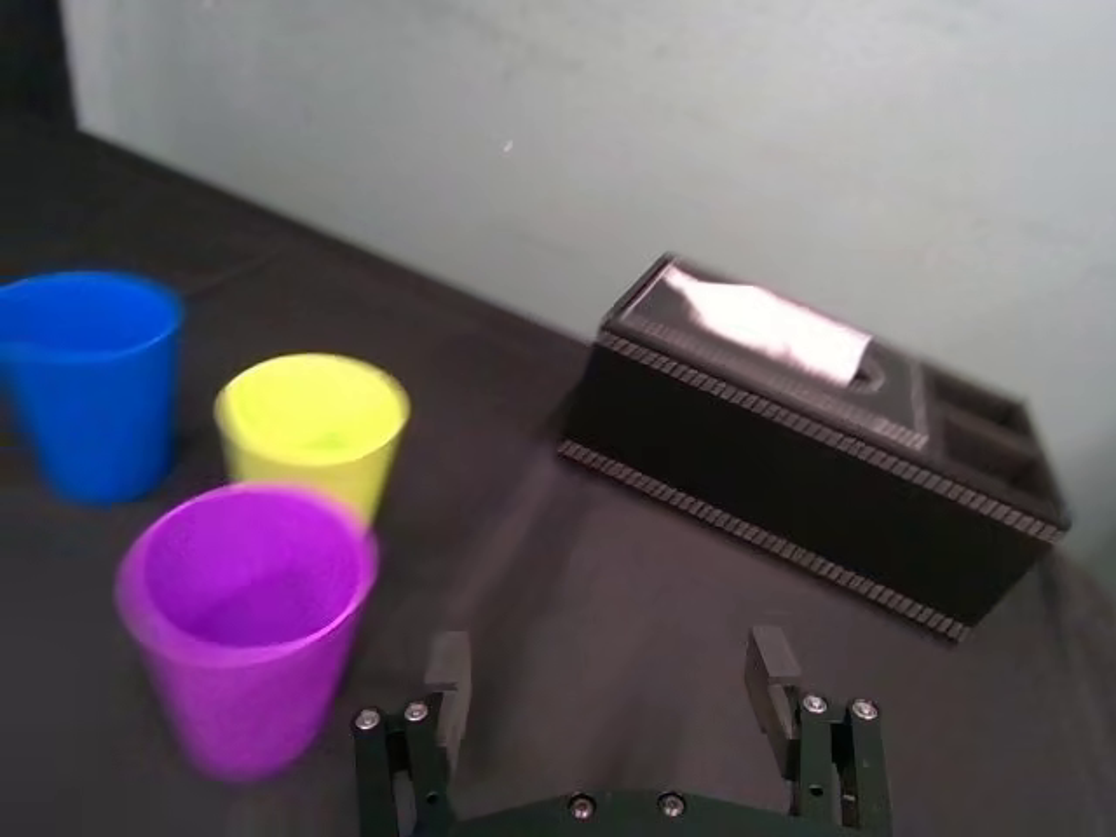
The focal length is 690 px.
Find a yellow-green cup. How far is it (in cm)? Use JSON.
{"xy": [314, 428], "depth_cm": 28.8}
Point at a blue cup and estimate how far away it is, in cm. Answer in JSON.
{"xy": [93, 384], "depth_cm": 25.3}
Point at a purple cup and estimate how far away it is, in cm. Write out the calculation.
Location: (244, 619)
Edges: (186, 750), (277, 485)
Size in the image = √((277 - 186)² + (750 - 485)²) = 280 px
Physical size ≈ 8.8 cm
Distance = focal length × physical size / size in the image = 690 × 8.8 / 280 = 21.7 cm
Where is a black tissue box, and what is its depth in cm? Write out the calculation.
Location: (820, 452)
Edges: (596, 337), (1047, 551)
Size in the image = √((1047 - 596)² + (551 - 337)²) = 499 px
Physical size ≈ 23.7 cm
Distance = focal length × physical size / size in the image = 690 × 23.7 / 499 = 32.8 cm
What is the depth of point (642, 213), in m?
0.722
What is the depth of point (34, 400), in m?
0.255
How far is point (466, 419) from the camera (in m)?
0.411
